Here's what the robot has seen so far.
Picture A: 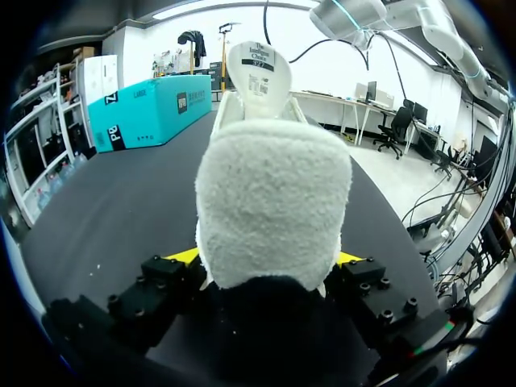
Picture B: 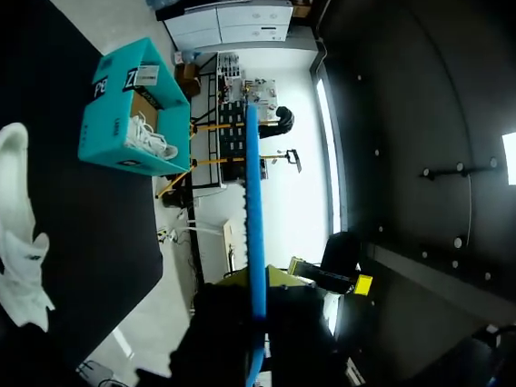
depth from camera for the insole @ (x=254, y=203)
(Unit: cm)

~8.5cm

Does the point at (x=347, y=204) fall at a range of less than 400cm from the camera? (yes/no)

yes

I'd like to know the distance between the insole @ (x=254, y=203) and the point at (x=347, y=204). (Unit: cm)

~331.5cm

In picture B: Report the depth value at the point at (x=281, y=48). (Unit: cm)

~265.1cm

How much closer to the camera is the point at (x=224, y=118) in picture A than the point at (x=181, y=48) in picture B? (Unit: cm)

222.6cm

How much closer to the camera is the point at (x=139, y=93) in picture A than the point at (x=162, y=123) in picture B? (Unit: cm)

41.5cm

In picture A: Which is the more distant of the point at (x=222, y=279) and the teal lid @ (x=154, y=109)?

the teal lid @ (x=154, y=109)

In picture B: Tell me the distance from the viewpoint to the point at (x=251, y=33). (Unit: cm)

~231.2cm

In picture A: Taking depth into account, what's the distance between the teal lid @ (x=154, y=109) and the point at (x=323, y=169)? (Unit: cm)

~37.3cm

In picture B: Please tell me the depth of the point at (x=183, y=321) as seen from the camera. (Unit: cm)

~216.0cm

